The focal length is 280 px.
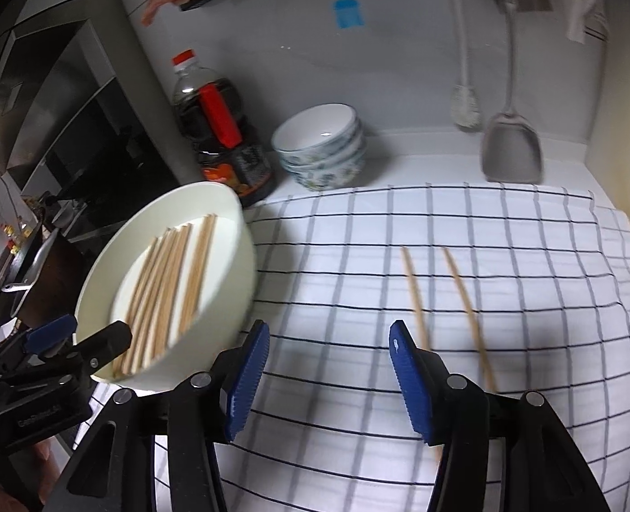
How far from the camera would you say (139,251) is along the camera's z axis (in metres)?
0.393

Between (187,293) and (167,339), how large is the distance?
61 millimetres

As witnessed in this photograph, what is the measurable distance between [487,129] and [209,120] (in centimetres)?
36.4

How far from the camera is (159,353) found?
0.848 ft

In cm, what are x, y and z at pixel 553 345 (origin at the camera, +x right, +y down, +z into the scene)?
(21.5, 8.0, 17.0)

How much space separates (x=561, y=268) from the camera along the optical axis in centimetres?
20.8

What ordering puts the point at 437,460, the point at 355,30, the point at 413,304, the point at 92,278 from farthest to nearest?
the point at 92,278 > the point at 355,30 > the point at 413,304 > the point at 437,460

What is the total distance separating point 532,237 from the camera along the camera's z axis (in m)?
0.241

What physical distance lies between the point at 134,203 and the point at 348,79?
488 millimetres

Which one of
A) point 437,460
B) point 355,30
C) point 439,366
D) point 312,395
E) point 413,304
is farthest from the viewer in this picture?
point 355,30

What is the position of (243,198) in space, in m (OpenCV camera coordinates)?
(-0.109, -0.088, 0.406)

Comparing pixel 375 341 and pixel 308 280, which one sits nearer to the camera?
pixel 375 341

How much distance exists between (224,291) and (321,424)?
14.0cm

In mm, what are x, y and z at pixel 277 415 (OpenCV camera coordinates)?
(-34, 140, 213)

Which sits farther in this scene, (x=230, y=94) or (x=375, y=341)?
(x=230, y=94)

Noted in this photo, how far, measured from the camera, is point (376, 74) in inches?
12.54

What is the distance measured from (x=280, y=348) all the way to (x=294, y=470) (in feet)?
0.386

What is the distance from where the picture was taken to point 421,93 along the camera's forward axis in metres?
0.323

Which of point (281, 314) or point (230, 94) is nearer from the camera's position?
point (281, 314)

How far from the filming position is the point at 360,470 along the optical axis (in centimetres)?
16.6

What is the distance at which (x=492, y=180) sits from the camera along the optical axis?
29.1 cm

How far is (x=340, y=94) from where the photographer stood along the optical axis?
35.6cm

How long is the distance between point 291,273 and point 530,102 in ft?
1.404
